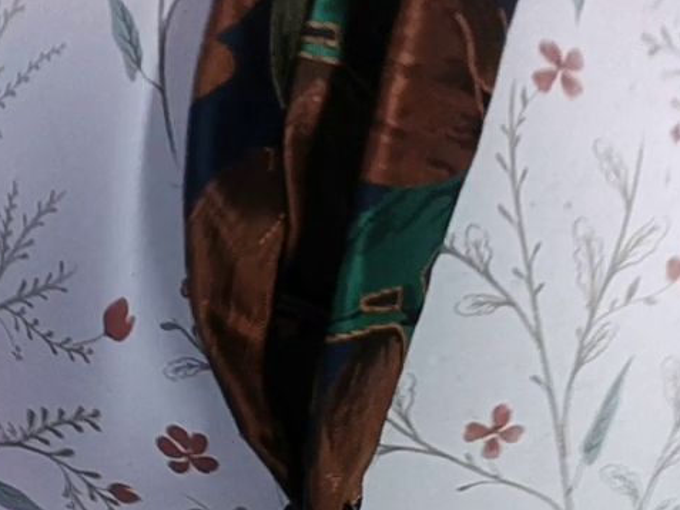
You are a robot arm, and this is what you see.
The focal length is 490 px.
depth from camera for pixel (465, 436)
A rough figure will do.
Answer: 11 cm or so.
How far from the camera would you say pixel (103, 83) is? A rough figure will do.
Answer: Around 10 cm.
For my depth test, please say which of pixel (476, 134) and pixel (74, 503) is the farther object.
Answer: Pixel (74, 503), it's more distant.
